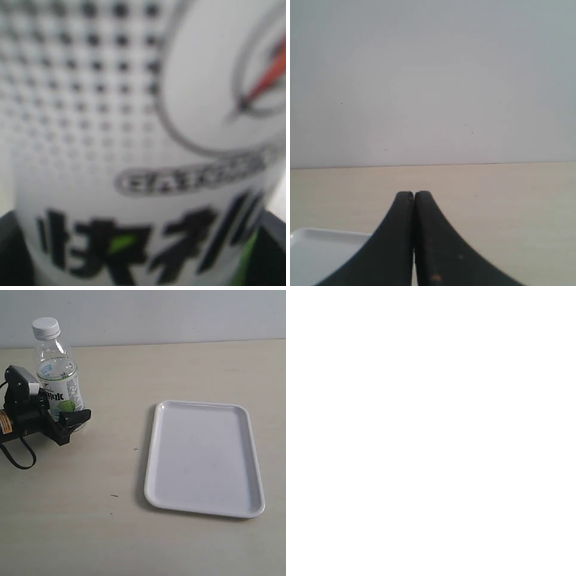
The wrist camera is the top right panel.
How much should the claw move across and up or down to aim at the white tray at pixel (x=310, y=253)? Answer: Left: 15.0 cm, down: 25.1 cm.
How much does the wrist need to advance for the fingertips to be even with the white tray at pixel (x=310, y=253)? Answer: Approx. 25.3 cm.
